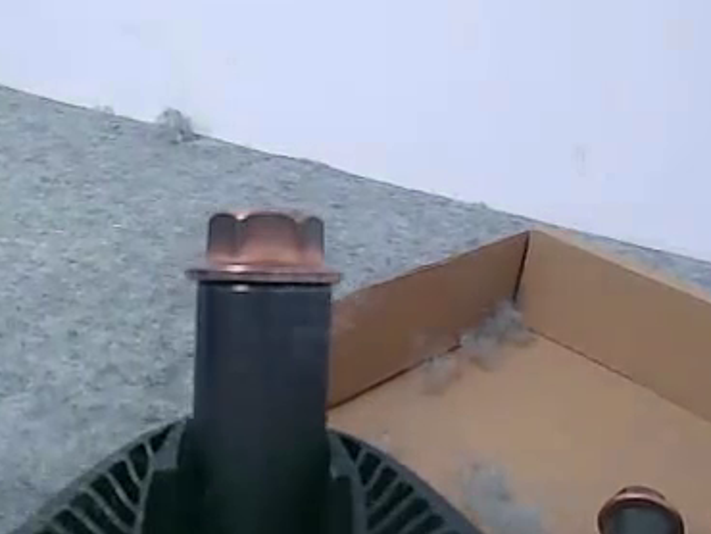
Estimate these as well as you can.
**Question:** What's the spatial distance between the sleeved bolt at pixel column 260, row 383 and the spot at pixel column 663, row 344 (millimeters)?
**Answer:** I get 233 mm.

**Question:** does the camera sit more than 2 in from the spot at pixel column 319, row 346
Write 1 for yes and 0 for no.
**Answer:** 1

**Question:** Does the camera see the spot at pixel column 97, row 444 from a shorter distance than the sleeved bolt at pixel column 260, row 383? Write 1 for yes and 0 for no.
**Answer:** 0

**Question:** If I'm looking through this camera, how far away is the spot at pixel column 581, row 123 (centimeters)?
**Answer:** That's 43.6 cm.

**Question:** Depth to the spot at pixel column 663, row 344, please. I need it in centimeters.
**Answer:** About 31.1 cm from the camera.

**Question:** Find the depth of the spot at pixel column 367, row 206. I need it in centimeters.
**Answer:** Close to 46.4 cm.

